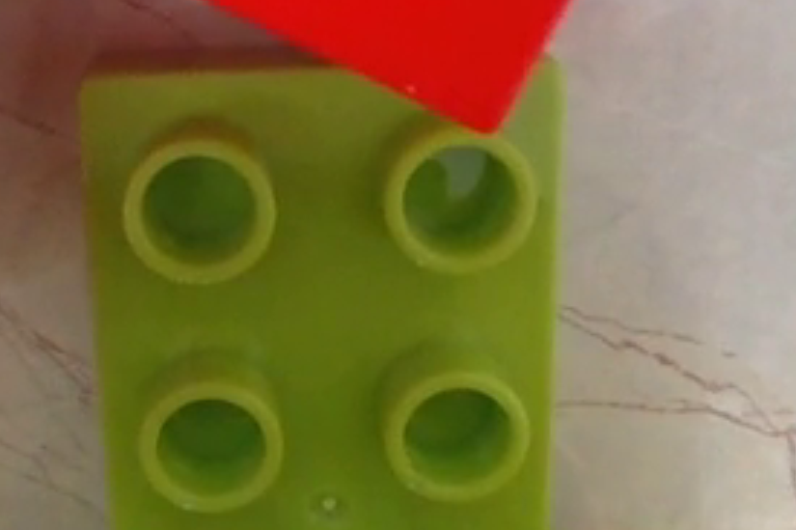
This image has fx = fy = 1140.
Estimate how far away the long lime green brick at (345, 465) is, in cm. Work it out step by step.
Actual size ≈ 3.0 cm
Endpoints: (112, 468), (546, 463)
Apparent size = √((546 − 112)² + (468 − 463)²) = 434 px
Distance from the camera = focal length × actual size / apparent size = 1140 × 3.0 / 434 = 7.9 cm
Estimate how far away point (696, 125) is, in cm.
8.2
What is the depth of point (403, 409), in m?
0.073
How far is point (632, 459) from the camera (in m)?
0.089
